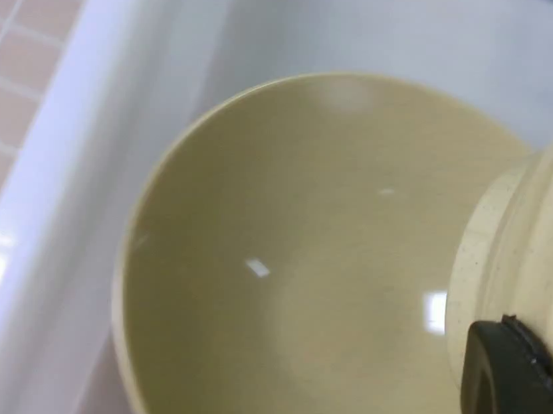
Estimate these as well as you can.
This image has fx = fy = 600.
> The point at (211, 259) is how far from the camera?
0.283 m
> The point at (242, 33) is how far from the camera?
0.418 m
> The point at (215, 391) is how far from the camera?
0.258 m
> The point at (177, 213) is how far from the camera?
0.266 m
> The point at (516, 366) is how far from the camera?
0.097 m
> The point at (290, 321) is how far from the camera?
0.304 m
> Checking: how far is the point at (127, 94) from my camera right now?
0.271 m
